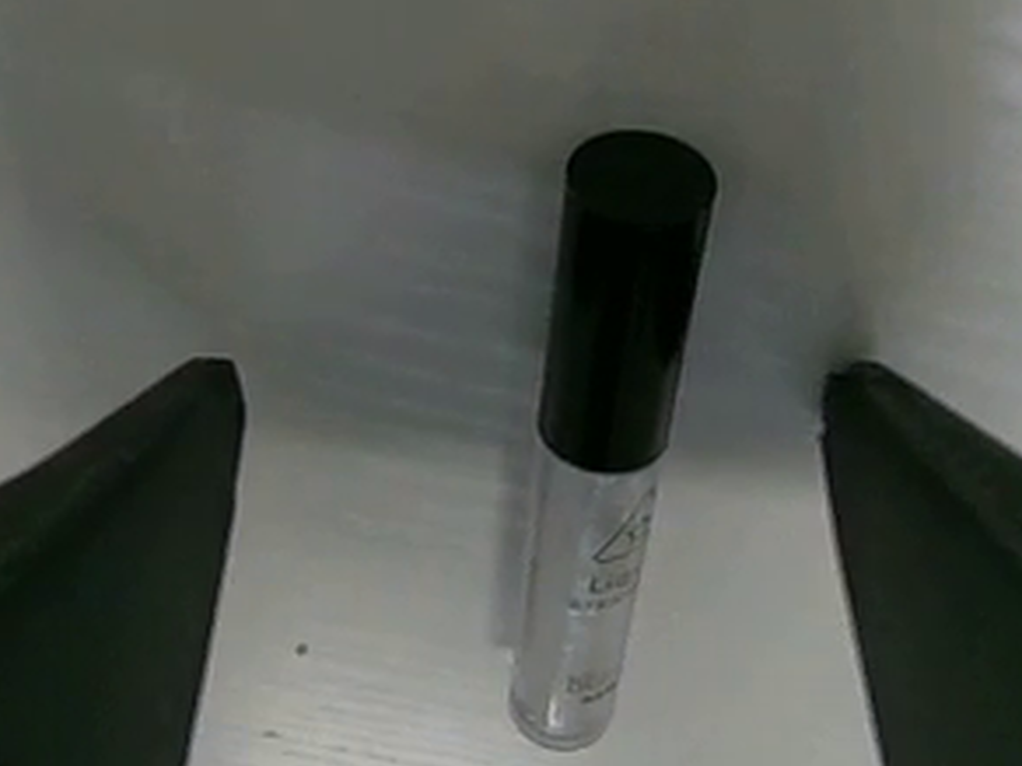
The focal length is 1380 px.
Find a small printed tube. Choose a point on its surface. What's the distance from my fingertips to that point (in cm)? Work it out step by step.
Where the fingertips would meet: at (528, 382), depth ≈ 14.9 cm
Small printed tube: at (642, 190), depth ≈ 12.4 cm
Forward = object depth - fingertip depth = 12.4 - 14.9 = -2.5 cm
Right of the fingertips ≈ 1.1 cm
Down from the fingertips ≈ -2.1 cm
Straight-line distance = √(forward² + right² + down²) = √((-2.5)² + 1.1² + (-2.1)²) = 3.4 cm
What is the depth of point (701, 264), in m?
0.130
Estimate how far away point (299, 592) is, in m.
0.178
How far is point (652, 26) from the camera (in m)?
0.121
